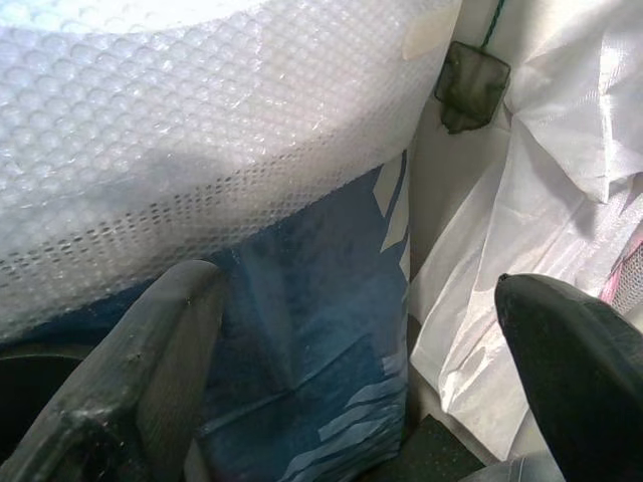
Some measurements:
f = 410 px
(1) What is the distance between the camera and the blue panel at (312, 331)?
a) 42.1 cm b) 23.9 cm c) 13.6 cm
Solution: a
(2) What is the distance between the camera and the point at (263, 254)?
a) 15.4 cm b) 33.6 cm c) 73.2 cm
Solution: b
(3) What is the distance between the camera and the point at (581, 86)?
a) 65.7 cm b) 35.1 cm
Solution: b
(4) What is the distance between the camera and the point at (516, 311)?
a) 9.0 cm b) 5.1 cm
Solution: a
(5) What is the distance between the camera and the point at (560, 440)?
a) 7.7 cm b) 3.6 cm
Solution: a
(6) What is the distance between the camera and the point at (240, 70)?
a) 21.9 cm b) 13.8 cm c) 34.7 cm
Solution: a
